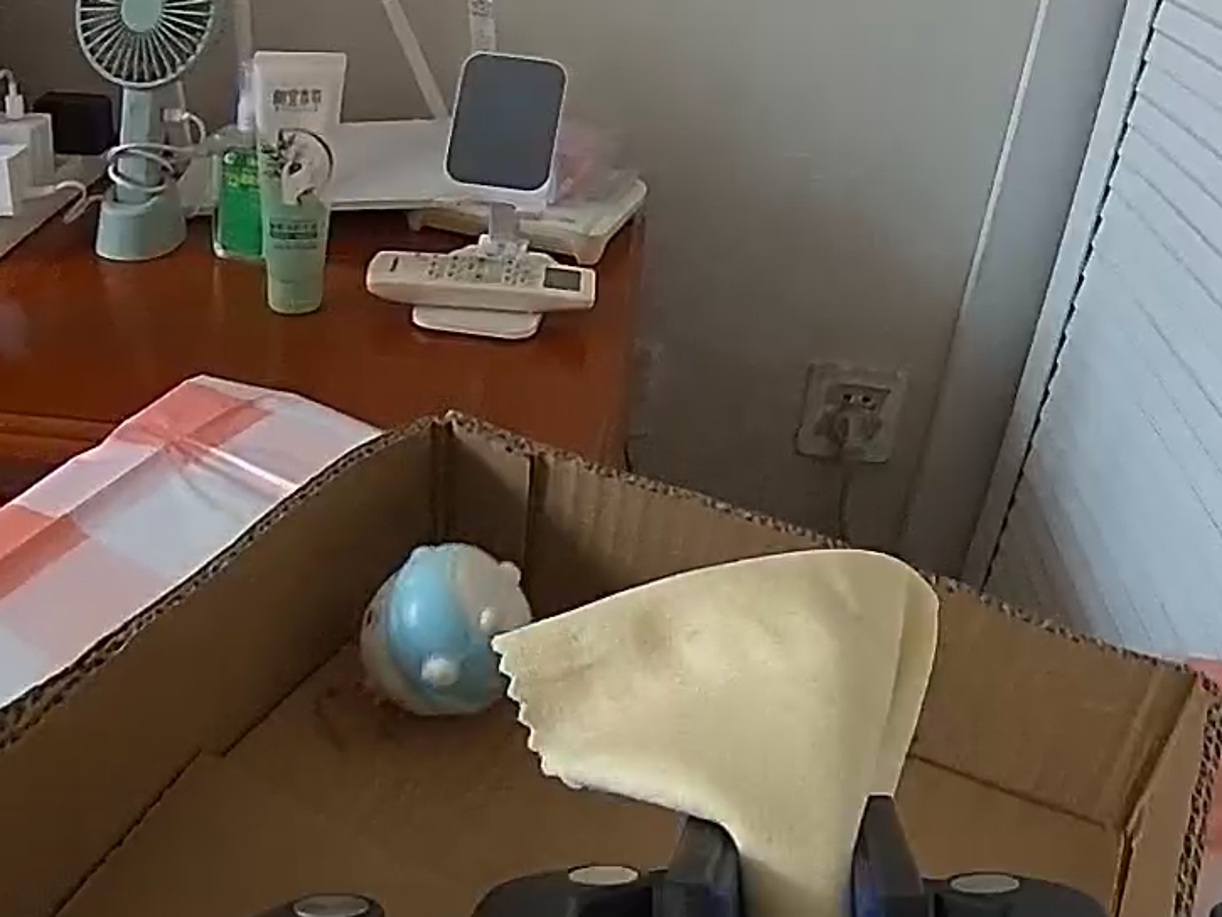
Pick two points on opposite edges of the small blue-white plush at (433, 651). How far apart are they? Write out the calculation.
Real size ≈ 4.9 cm
Edge pixels: (412, 712), (472, 547)
Size in pixels = √((472 − 412)² + (712 − 547)²) = 176 px
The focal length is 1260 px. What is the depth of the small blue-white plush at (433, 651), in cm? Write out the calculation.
Depth = focal length × real size / size in pixels = 1260 × 4.9 / 176 = 35.1 cm
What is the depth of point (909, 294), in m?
1.030
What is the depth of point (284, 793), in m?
0.316
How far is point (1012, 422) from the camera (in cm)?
106.0
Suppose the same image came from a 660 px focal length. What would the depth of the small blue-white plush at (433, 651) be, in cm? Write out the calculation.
Depth = focal length × real size / size in pixels = 660 × 4.9 / 176 = 18.4 cm
